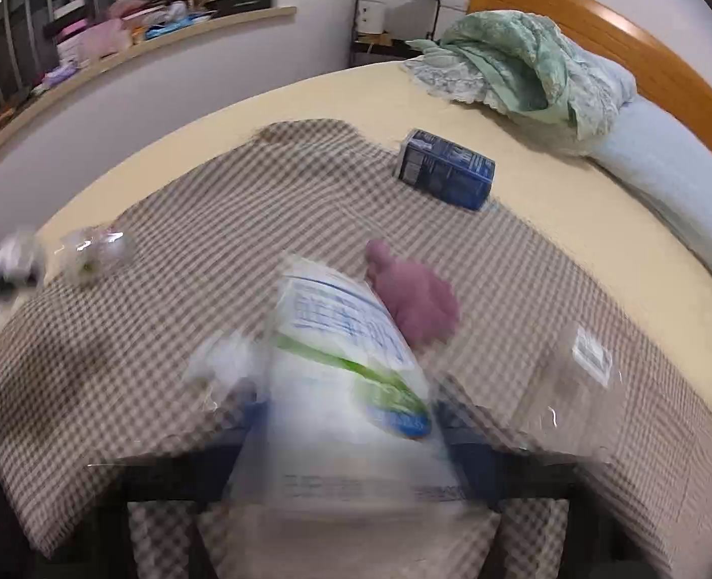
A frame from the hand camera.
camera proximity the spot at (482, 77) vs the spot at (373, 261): The spot at (373, 261).
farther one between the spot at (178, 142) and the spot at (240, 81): The spot at (240, 81).
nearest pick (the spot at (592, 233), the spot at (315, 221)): The spot at (315, 221).
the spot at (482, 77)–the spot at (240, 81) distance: 966 millimetres.
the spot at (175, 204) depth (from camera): 365 millimetres.
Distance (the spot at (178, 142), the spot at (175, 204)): 221 millimetres.
